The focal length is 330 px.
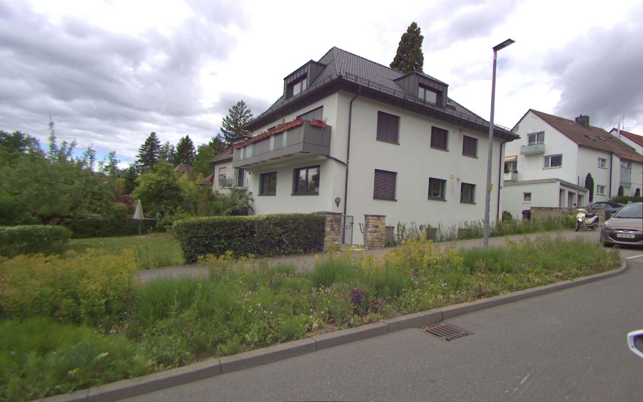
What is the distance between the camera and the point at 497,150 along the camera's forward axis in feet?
72.1

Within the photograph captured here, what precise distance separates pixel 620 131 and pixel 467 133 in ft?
147

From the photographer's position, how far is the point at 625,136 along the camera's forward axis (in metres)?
47.9

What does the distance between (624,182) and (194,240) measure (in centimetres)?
4508

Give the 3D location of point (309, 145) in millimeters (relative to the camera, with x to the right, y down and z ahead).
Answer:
(-638, -2451, 14540)

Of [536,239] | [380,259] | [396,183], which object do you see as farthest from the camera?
[396,183]

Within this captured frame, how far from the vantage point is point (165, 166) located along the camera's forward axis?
74.5 ft

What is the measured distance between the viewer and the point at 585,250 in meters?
7.20

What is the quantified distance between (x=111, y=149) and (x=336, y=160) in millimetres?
8585

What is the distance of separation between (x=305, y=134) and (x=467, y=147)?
11332 mm

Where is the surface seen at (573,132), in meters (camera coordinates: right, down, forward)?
(26.36, -7.14, 34.80)

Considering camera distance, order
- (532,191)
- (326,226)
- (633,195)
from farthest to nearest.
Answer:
(633,195), (532,191), (326,226)

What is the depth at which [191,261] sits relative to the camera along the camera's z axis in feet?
28.3

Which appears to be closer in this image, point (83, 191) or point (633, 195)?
point (83, 191)

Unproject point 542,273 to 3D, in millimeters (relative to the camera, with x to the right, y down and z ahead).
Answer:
(4179, 1287, 6304)

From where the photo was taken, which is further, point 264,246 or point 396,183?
point 396,183

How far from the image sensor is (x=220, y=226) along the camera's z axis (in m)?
9.00

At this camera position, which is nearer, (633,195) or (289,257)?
(289,257)

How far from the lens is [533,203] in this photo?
2208 cm

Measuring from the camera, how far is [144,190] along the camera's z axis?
22.0 m

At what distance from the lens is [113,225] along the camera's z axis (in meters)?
20.7

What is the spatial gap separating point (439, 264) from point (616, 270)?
452 centimetres

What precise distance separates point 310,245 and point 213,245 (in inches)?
118
